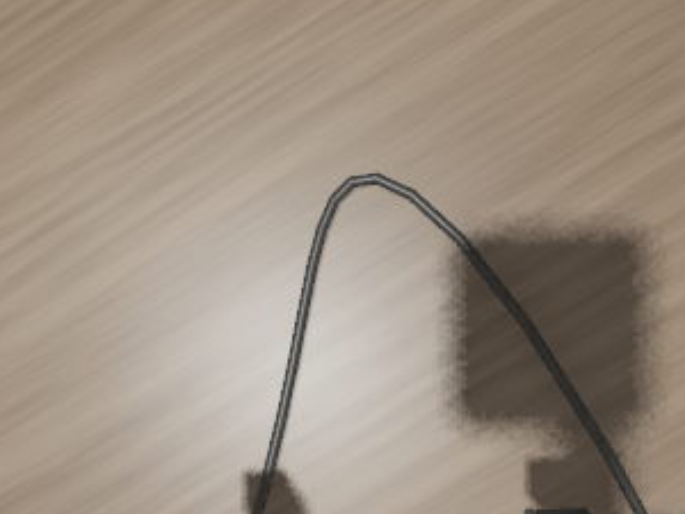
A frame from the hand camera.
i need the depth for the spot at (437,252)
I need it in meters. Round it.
0.19

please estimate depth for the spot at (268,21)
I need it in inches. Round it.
8

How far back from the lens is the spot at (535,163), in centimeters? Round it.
19

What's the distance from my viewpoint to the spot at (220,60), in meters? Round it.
0.20

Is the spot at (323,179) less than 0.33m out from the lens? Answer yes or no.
yes

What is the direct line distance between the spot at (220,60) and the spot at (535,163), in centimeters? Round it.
9

